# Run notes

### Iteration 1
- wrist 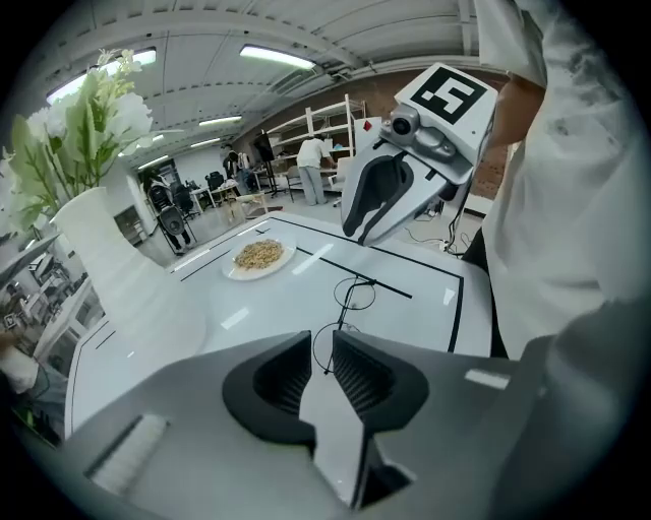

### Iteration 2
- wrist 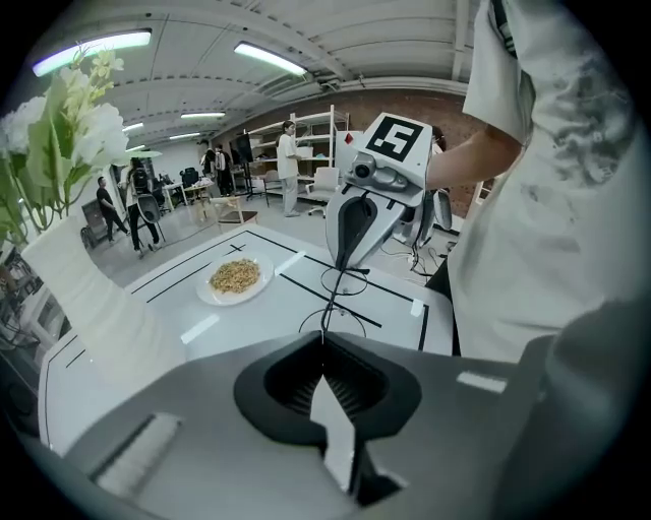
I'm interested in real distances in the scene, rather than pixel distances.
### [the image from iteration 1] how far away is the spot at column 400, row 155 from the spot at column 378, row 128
293.6 cm

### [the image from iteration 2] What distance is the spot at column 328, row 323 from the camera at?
21.1 cm

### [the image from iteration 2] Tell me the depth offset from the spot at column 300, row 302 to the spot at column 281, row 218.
252.2 cm

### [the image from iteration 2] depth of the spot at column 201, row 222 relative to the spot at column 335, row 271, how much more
238.4 cm

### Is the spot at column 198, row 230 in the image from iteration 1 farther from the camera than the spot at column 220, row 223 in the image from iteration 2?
Yes

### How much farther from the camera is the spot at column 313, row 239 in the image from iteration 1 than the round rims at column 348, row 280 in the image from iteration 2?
4.5 cm

